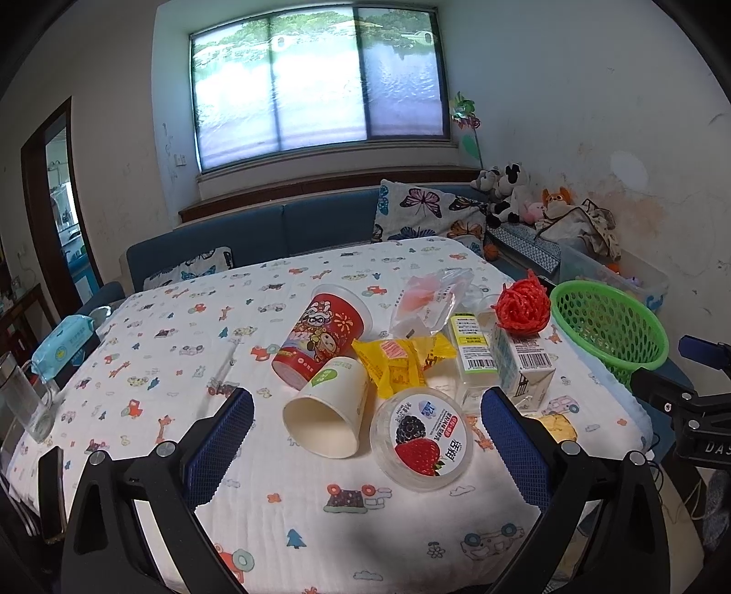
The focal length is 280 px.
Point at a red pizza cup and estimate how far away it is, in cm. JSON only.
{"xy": [336, 316], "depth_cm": 32.3}
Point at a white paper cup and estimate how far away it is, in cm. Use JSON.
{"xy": [323, 417], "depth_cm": 25.6}
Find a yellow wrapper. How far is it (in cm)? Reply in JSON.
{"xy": [394, 363], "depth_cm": 28.3}
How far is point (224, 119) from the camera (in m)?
1.61
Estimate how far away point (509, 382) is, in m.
0.25
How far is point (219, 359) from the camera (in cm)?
38.0
